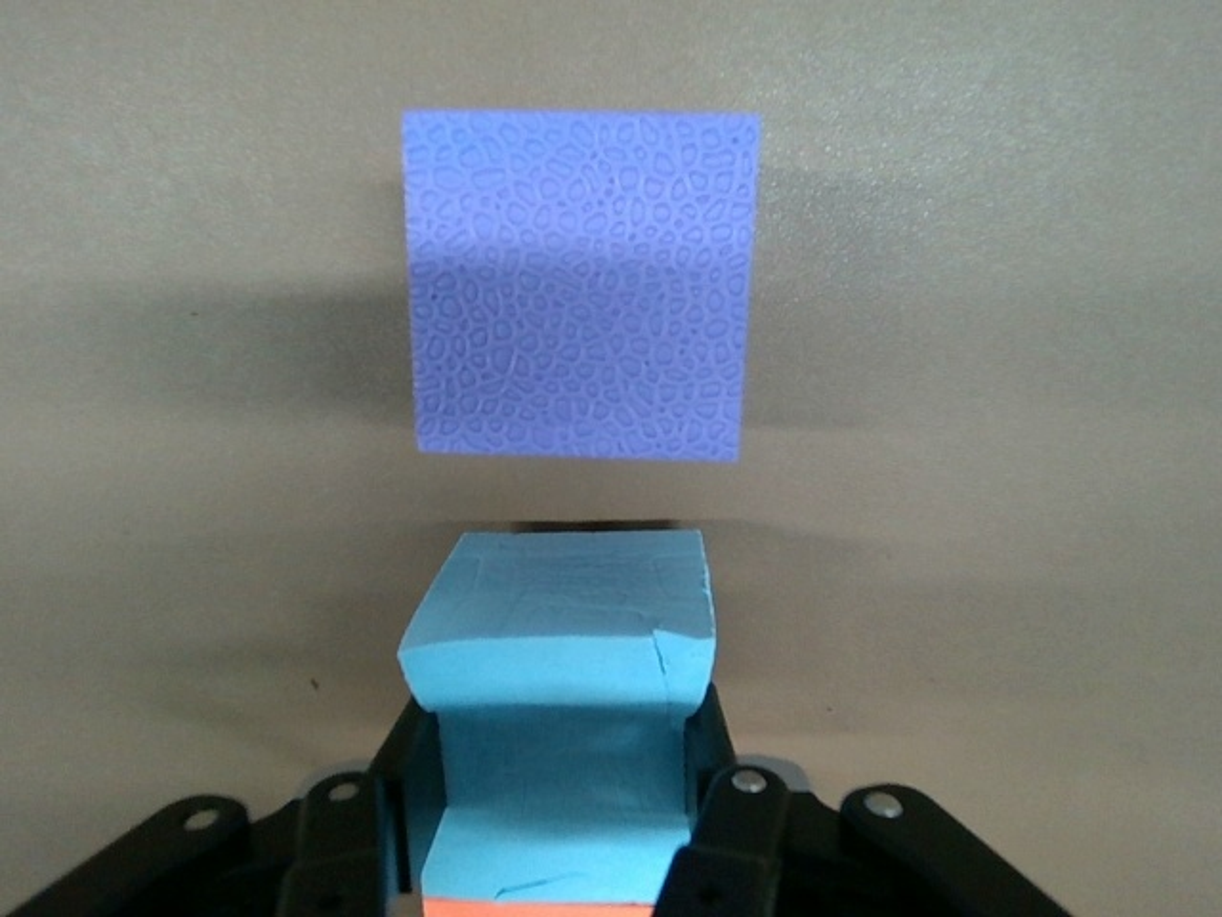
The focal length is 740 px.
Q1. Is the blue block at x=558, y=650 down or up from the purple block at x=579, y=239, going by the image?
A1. Down.

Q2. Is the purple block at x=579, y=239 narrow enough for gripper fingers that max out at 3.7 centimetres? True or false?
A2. False.

